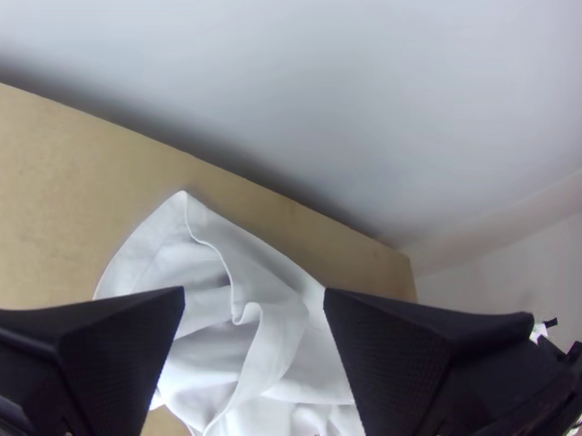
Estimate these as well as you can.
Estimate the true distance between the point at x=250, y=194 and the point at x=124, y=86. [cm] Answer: about 23.8cm
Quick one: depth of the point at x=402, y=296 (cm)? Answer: about 70.2cm
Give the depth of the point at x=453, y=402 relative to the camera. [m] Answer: about 0.042m
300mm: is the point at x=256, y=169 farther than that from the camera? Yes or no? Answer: yes
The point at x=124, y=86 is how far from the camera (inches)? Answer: about 12.0in
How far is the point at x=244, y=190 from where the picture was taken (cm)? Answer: about 35.8cm
